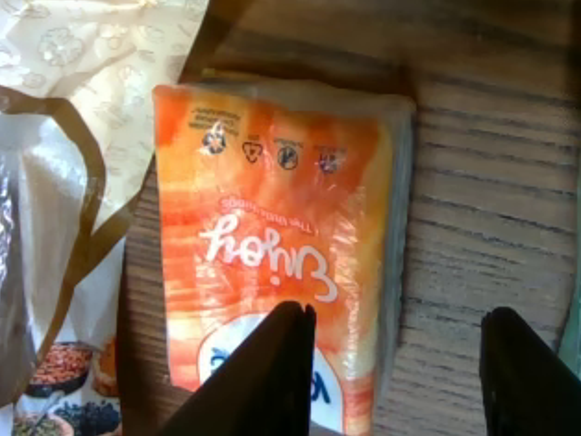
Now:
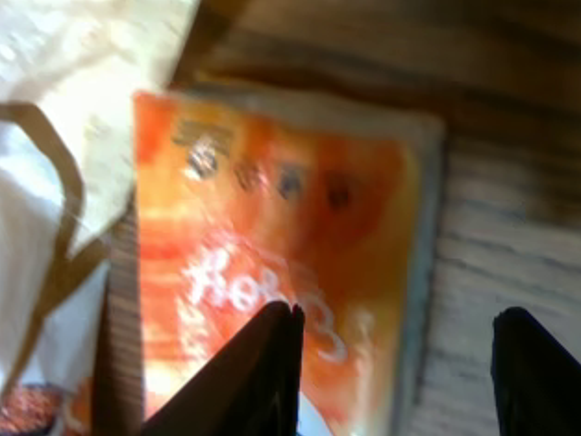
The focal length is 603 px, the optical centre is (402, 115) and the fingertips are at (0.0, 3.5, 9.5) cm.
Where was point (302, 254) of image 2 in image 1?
[299, 213]
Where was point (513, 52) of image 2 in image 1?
[469, 43]
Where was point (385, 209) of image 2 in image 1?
[365, 174]
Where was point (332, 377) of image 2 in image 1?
[326, 315]
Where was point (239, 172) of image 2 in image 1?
[246, 149]
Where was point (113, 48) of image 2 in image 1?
[136, 50]
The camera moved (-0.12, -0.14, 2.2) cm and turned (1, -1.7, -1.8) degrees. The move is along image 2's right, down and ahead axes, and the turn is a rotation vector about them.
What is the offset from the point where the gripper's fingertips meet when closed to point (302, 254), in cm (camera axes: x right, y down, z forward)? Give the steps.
Same point in image 1: (299, 213)
Lens distortion: small
Without the rotation = (299, 213) rotated by (-1, 1.7, 1.8) degrees = (314, 220)
Parallax in y = 220 − 254 = -34 px
Pixels from centre = 220 − 115 = 105 px
Depth = (focal length × move down − pixels from centre × move ahead) / parallax = (603 × (-0.14) − 105 × 2.2) / (-34) = (-84.42 − 231) / (-34) = -315.42 / (-34) = 9.3 cm
Right of the camera = (x − centre x) × depth / focal length = (302 − 402) × 9.3 / 603 = -1.5 cm
Down from the camera = (y − centre y) × depth / focal length = (254 − 115) × 9.3 / 603 = 2.1 cm
From the fingertips = (right, down, depth) − fingertips = (-1.5, 2.1, 9.3) − (0.0, 3.5, 9.5) = (-1.5, -1.4, -0.2) cm
If I closed now, would that point be between the fingertips? maybe
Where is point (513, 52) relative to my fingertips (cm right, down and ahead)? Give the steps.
Same point in image 1: (469, 43)
Lens distortion: small
Without the rotation = (469, 43) rotated by (-1, 1.7, 1.8) degrees = (489, 56)
Parallax in x = 489 − 513 = -24 px
Pixels from centre = 489 − 402 = 87 px
Depth = (focal length × move right − pixels from centre × move ahead) / parallax = (603 × (-0.12) − 87 × 2.2) / (-24) = (-72.36 − 191.4) / (-24) = -263.76 / (-24) = 11.0 cm
Right of the camera = (x − centre x) × depth / focal length = (513 − 402) × 11.0 / 603 = 2.0 cm
Down from the camera = (y − centre y) × depth / focal length = (52 − 115) × 11.0 / 603 = -1.1 cm
From the fingertips = (right, down, depth) − fingertips = (2.0, -1.1, 11.0) − (0.0, 3.5, 9.5) = (2.0, -4.6, 1.5) cm
If I closed now, would that point be between the fingertips? no
